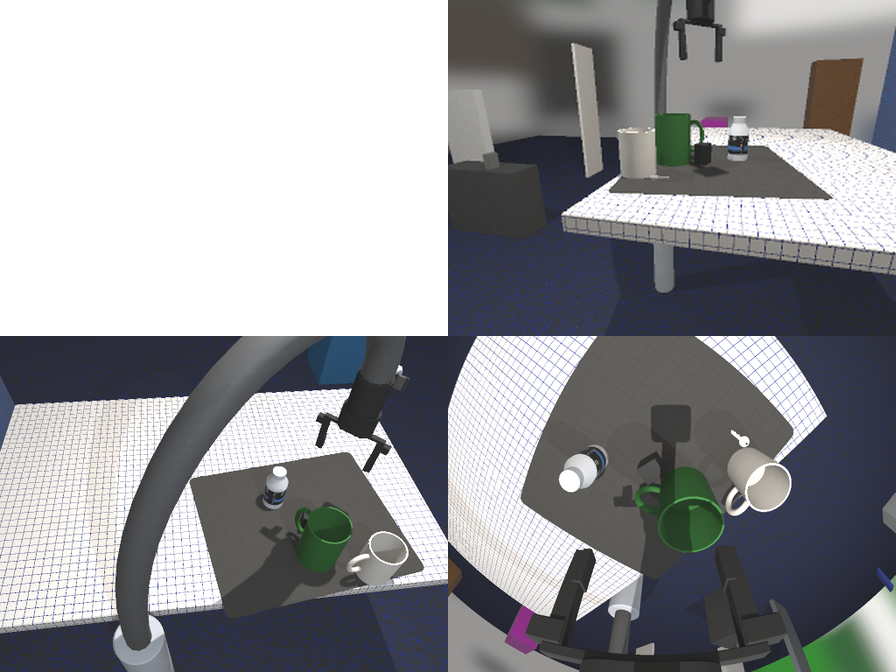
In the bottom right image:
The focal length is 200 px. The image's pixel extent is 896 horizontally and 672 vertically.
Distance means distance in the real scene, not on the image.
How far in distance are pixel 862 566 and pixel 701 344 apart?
2.849 metres

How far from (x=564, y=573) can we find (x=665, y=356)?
0.524 metres

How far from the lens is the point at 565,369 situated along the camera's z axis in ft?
0.818

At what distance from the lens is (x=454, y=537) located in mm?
411

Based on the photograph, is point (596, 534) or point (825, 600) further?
point (825, 600)

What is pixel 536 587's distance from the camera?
1.622 ft

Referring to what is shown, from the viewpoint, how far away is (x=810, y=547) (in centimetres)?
139.2

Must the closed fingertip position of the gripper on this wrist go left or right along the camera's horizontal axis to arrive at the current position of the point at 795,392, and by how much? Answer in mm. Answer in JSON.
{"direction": "right", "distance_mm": 226}

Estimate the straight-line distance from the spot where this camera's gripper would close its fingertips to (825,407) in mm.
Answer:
1348

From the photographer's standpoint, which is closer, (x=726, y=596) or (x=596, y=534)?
(x=596, y=534)

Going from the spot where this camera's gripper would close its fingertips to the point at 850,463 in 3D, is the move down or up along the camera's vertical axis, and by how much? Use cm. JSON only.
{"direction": "up", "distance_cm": 32.6}

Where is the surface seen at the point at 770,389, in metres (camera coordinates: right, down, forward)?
(0.163, -0.189, 0.273)

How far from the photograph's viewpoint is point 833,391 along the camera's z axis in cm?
83.1

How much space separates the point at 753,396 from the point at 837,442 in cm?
120.8

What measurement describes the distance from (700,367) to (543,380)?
26.0 centimetres

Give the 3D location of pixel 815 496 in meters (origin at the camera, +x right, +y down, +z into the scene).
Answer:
(0.995, -0.054, 1.168)

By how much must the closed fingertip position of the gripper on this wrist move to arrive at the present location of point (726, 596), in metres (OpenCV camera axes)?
(0.436, 0.700, 1.327)

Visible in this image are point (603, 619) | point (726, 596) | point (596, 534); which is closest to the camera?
point (596, 534)

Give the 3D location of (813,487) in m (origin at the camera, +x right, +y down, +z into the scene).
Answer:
(0.947, -0.110, 1.136)

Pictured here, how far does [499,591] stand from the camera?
167.2 cm

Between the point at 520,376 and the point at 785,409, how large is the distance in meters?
0.470

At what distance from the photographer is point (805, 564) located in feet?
4.880

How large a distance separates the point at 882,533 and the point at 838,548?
2.753ft

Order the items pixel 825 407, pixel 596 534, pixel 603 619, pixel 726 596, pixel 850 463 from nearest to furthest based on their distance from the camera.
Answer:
1. pixel 596 534
2. pixel 825 407
3. pixel 850 463
4. pixel 726 596
5. pixel 603 619

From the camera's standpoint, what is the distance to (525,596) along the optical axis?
0.525 meters

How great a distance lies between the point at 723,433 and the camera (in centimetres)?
31.0
